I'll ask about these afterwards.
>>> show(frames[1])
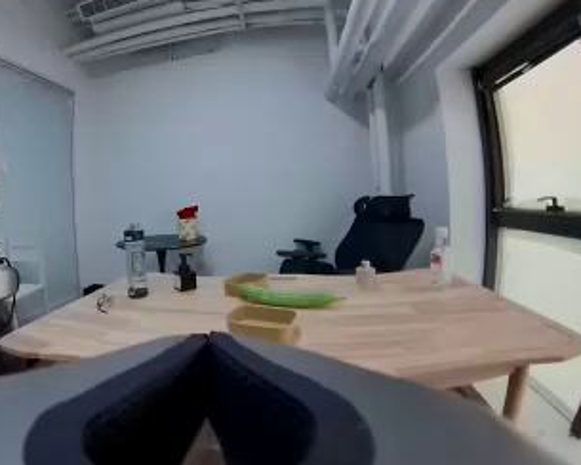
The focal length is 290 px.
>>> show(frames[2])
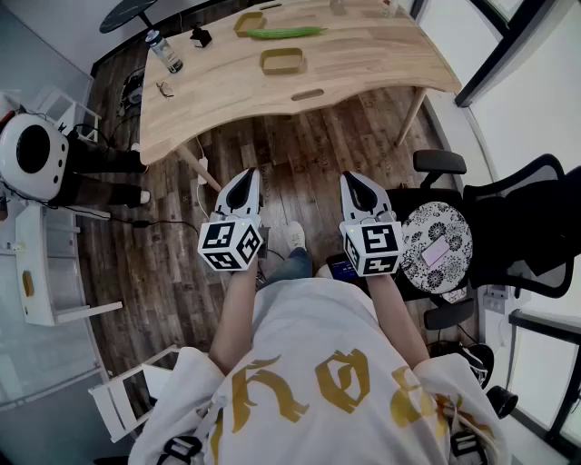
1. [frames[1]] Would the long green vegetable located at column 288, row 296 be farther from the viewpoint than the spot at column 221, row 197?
No.
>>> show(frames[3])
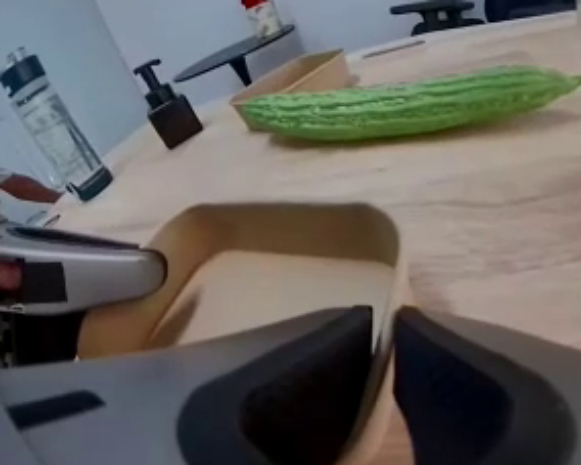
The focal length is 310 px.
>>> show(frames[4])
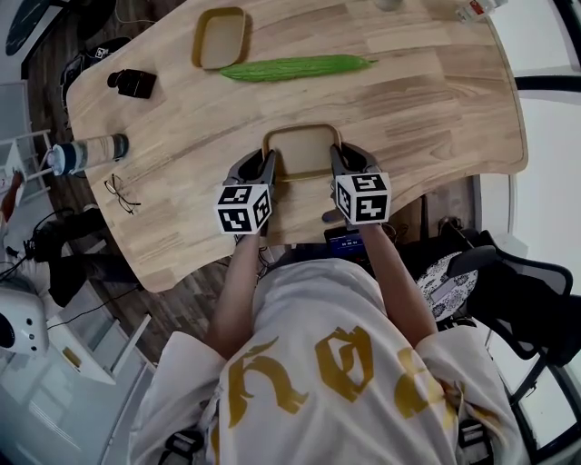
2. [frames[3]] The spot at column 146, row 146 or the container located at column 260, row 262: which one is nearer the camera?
The container located at column 260, row 262 is nearer.
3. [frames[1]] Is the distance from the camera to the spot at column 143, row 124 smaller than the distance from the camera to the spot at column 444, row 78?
No.
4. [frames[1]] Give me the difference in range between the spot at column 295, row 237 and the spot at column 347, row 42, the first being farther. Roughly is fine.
It's 1.1 metres deeper.
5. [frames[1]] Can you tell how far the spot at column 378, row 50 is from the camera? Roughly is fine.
Approximately 1.7 metres.
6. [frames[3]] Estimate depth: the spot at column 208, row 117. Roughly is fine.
The depth is 0.6 metres.
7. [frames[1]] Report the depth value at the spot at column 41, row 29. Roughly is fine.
Around 1.6 metres.
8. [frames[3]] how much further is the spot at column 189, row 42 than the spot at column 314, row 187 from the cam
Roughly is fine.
Looks like 1.8 metres.
